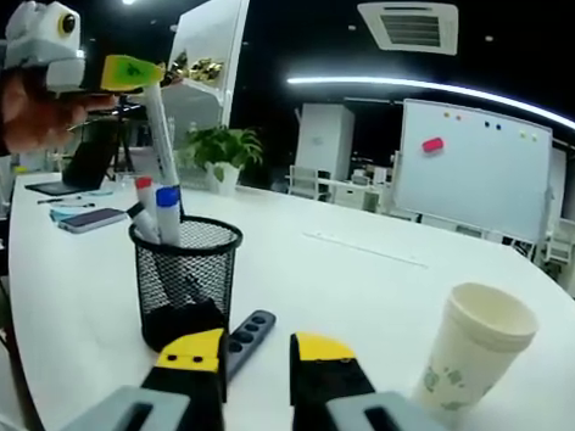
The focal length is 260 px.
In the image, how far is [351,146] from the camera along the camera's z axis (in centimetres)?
600.4

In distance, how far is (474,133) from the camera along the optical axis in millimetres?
997

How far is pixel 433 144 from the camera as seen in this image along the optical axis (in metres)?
1.14

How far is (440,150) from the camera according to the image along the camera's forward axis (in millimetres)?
1117

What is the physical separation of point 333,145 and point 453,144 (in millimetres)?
4780

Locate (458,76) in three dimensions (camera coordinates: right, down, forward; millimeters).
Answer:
(2585, -2000, 2734)

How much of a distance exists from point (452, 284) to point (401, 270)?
0.11 metres

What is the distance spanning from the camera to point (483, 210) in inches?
39.89

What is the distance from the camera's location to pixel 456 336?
114 mm

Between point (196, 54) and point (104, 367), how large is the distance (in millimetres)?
1826

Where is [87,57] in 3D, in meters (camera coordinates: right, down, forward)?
(-0.146, -0.119, 0.119)

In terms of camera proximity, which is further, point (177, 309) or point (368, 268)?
point (368, 268)

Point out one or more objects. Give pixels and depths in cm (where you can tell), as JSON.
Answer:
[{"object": "potted plant", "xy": [227, 149], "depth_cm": 100.8}, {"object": "black mesh pen holder", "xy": [183, 276]}, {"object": "red-capped marker", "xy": [144, 190], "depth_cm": 17.4}, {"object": "paper cup", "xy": [480, 350]}, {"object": "laptop", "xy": [85, 173], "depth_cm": 78.0}, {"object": "black laser pointer", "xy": [249, 337], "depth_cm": 19.9}]

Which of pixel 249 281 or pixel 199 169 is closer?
pixel 249 281

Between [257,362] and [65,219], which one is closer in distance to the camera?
[257,362]

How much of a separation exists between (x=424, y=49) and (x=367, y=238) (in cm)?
278.8

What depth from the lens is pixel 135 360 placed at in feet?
0.49

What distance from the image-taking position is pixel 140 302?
0.548 ft
